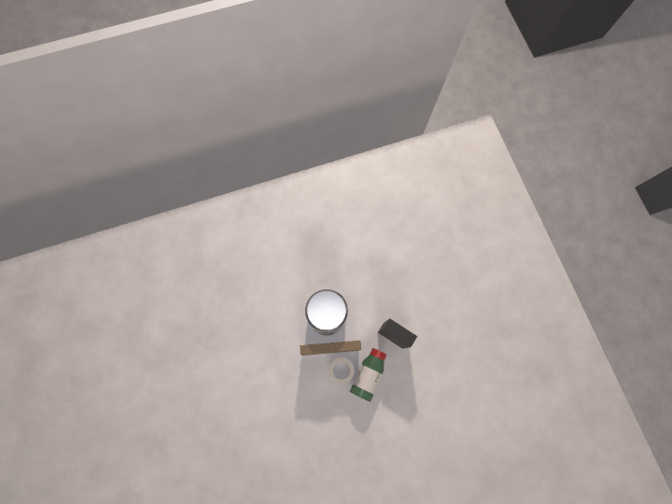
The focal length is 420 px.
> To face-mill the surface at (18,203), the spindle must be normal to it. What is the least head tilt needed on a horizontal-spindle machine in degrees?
0 deg
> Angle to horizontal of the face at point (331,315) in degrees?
0 deg
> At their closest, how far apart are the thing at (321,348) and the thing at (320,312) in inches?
0.7 inches
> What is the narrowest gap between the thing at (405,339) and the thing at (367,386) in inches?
1.1 inches
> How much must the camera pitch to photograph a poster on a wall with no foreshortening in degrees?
76 deg
